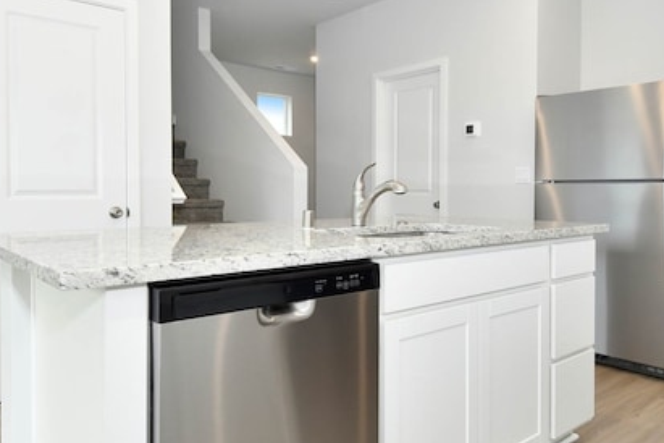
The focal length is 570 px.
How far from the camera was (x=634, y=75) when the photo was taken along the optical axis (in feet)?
13.0

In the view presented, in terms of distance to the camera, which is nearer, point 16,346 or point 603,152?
point 16,346

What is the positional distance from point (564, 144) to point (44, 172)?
9.75 ft

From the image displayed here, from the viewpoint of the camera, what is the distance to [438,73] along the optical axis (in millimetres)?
4562

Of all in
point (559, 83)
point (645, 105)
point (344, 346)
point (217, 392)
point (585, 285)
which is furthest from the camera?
point (559, 83)

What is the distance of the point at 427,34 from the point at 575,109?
5.07 ft

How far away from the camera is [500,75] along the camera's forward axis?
4.05 meters

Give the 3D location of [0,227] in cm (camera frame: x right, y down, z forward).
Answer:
(-157, 3, 266)

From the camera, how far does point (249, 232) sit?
1834 millimetres

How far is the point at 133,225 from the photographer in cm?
307

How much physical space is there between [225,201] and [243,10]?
6.17ft

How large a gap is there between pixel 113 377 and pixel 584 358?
1.84m

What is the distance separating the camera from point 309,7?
517cm

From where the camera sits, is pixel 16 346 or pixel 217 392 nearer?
pixel 217 392

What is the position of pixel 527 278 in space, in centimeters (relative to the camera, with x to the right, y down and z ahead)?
(65, 19, 192)

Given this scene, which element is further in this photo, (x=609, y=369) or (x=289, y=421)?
(x=609, y=369)

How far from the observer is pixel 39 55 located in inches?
107

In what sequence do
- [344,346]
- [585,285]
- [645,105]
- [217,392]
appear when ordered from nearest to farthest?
1. [217,392]
2. [344,346]
3. [585,285]
4. [645,105]

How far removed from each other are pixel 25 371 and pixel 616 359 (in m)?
3.13

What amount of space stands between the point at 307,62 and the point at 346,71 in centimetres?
262

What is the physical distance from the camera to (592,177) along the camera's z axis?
11.1ft

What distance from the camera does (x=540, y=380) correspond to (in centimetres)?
201

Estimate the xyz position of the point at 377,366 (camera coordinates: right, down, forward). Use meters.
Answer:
(0.11, 0.36, 1.45)
